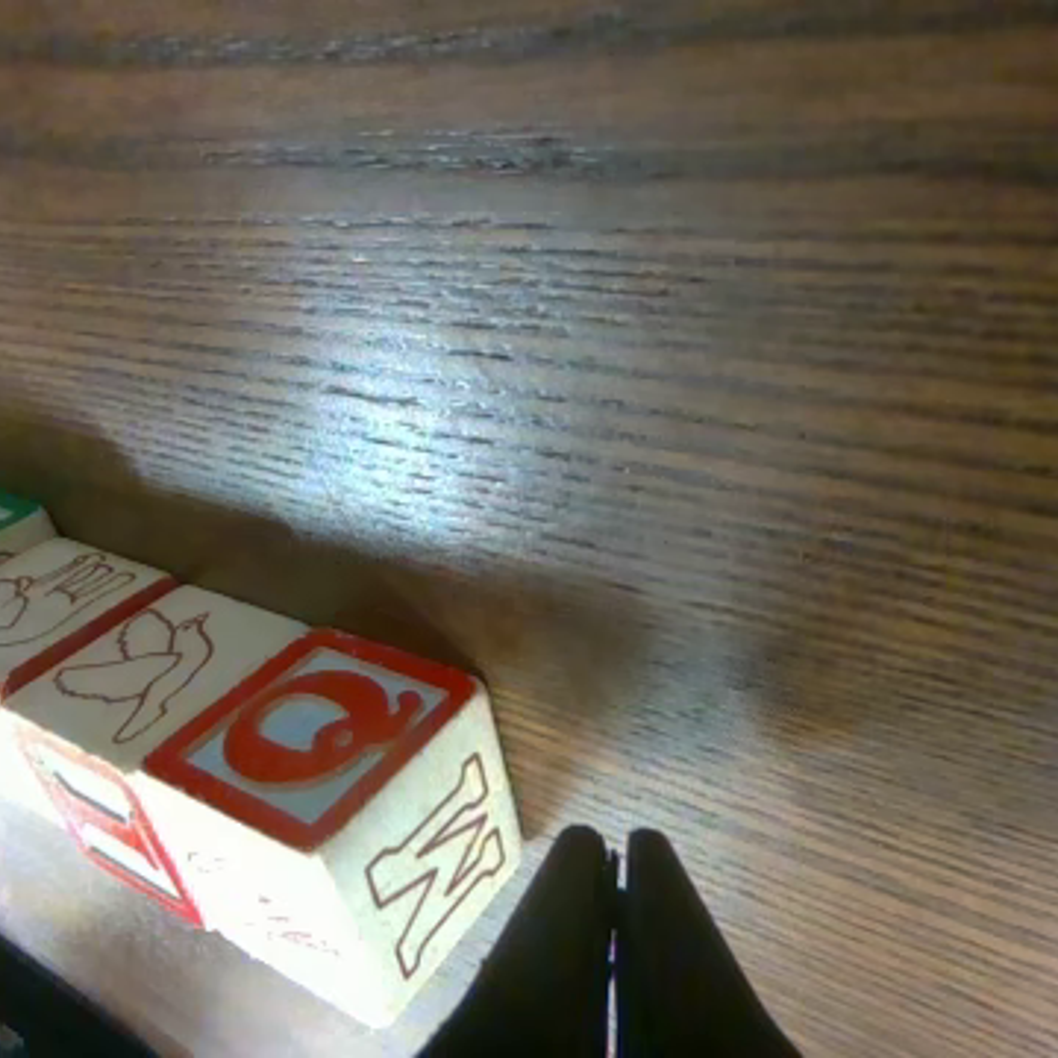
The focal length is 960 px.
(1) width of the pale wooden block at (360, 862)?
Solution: 4.1 centimetres.
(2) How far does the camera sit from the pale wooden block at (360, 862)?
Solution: 9.9 centimetres.
